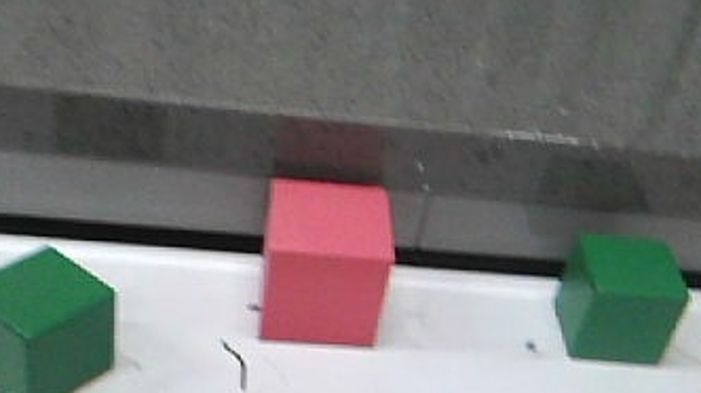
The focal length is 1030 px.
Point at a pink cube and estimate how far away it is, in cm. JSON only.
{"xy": [330, 229], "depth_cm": 49.4}
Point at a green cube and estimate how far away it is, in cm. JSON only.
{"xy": [39, 317], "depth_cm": 43.8}
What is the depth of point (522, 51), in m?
0.599
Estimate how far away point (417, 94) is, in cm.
54.3
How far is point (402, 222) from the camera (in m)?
0.561
